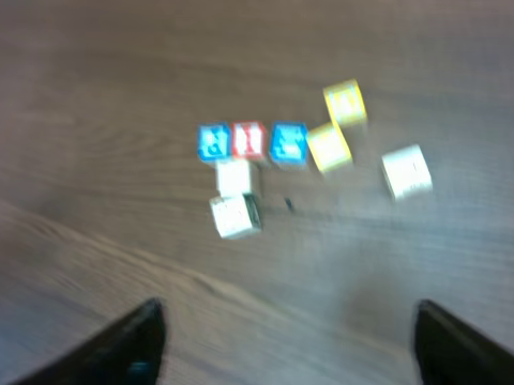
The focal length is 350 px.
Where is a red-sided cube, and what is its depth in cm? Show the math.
Pixel: (250, 134)
Endpoints: (248, 121), (248, 158)
Apparent size = 158 − 121 = 37 px
Actual size ≈ 3.5 cm
Distance from the camera = focal length × actual size / apparent size = 350 × 3.5 / 37 = 33.1 cm
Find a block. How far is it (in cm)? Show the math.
Pixel: (406, 172)
Endpoints: (399, 151), (413, 192)
Apparent size = √((413 − 399)² + (192 − 151)²) = 43 px
Actual size ≈ 3.5 cm
Distance from the camera = focal length × actual size / apparent size = 350 × 3.5 / 43 = 28.5 cm
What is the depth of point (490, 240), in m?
0.275
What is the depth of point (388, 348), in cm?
27.9
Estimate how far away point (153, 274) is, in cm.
34.5
